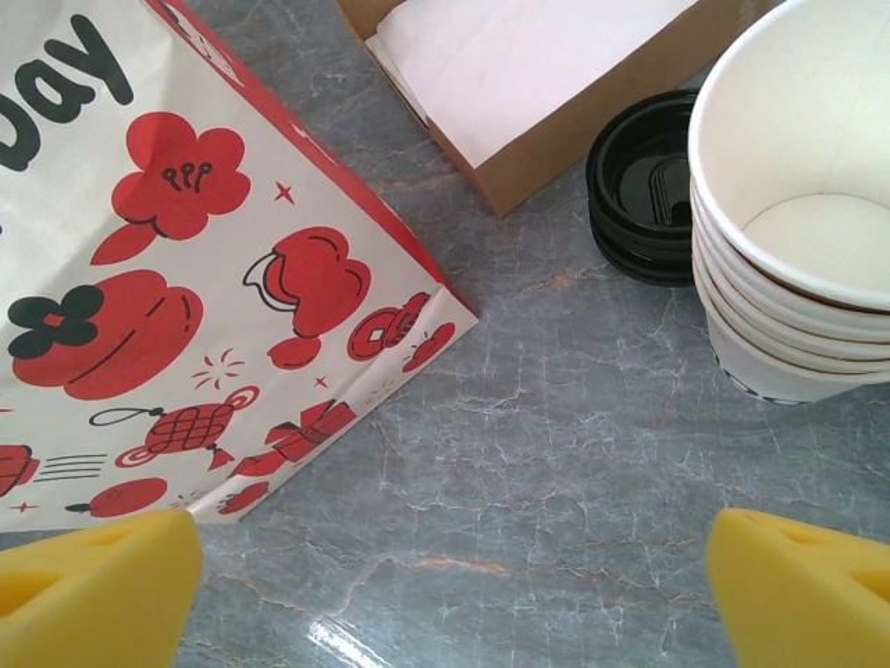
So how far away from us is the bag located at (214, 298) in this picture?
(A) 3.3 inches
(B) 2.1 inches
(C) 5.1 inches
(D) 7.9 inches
D
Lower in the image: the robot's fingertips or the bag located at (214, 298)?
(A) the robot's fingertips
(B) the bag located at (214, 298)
A
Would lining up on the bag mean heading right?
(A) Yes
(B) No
B
